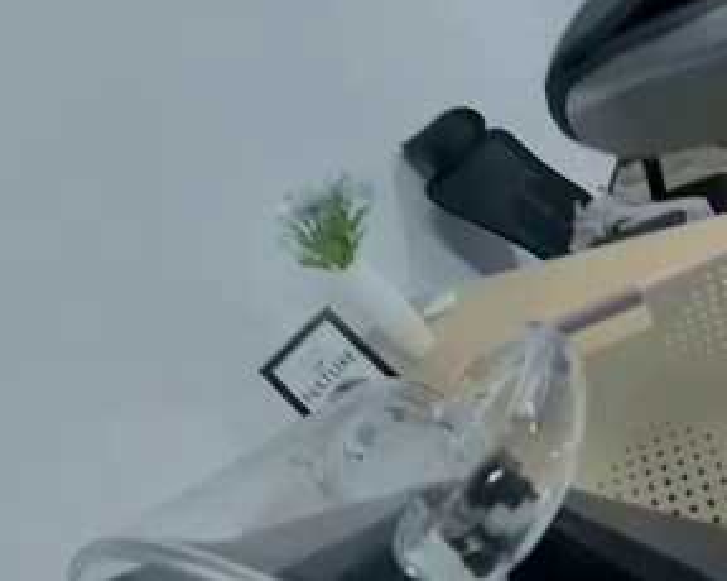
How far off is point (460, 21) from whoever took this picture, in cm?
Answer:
141.9
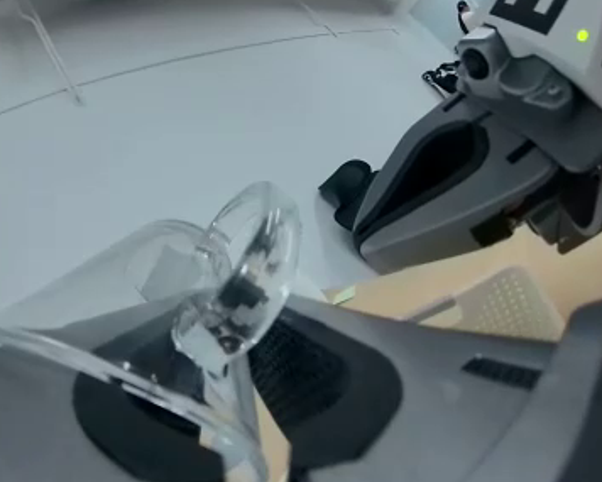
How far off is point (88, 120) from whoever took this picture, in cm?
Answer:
68.6
